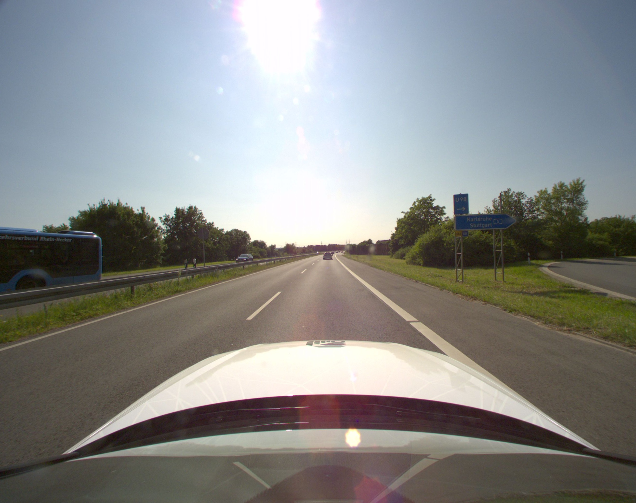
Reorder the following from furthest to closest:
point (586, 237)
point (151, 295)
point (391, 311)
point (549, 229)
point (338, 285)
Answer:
point (586, 237)
point (549, 229)
point (338, 285)
point (151, 295)
point (391, 311)

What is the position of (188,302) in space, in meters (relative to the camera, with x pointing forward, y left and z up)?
(7.80, 4.38, -1.69)

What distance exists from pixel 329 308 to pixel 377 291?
327cm

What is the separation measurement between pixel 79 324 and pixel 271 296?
4915 millimetres

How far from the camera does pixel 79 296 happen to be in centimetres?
656

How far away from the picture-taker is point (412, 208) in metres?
34.2

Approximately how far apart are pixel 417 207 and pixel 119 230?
1632 inches

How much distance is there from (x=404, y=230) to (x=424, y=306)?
27608 mm

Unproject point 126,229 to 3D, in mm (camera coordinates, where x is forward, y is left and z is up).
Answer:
(34596, 28412, 2990)

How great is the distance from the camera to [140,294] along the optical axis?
9.32 meters

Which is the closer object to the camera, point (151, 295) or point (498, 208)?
point (151, 295)

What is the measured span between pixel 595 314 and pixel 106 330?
32.9 ft

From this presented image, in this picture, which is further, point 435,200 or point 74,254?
point 435,200

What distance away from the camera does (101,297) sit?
699cm

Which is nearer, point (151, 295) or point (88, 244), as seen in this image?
point (151, 295)

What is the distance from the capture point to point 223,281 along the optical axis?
13874 mm

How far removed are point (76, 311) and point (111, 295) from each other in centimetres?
142

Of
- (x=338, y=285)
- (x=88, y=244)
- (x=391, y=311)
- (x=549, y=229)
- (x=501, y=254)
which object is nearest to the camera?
(x=391, y=311)

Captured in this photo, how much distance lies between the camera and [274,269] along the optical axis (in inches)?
908

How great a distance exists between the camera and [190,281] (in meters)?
13.0

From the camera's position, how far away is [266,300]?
773cm

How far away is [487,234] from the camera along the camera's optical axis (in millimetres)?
21246

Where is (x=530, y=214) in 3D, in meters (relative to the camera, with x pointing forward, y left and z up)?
(31.45, -27.53, 4.70)
